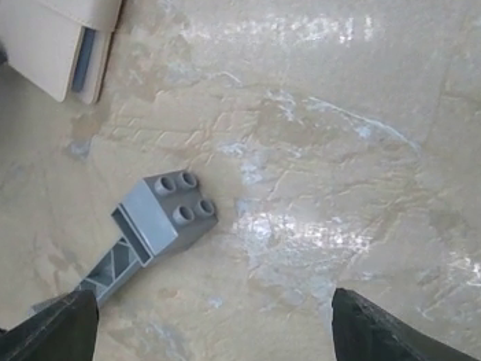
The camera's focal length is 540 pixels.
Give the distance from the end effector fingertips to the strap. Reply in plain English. I estimate 6.8 inches.
